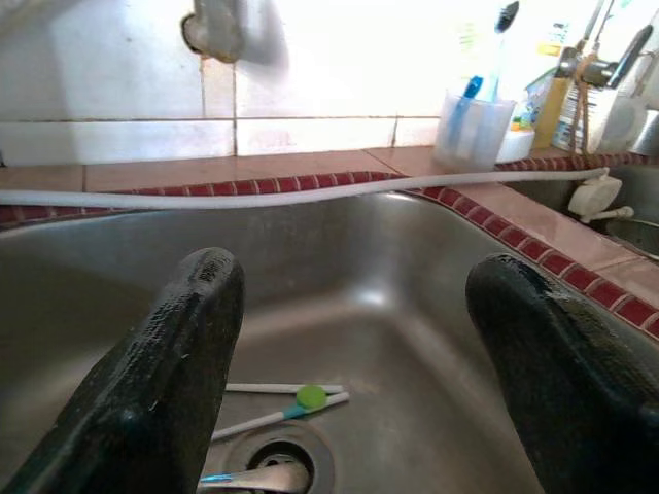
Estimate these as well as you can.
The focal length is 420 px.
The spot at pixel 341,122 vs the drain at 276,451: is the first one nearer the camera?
no
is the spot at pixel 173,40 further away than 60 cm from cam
no
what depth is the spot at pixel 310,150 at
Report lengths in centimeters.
44.8
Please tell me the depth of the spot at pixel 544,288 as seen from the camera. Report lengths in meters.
0.079
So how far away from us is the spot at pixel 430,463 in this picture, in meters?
0.326
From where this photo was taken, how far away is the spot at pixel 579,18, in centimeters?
52.6
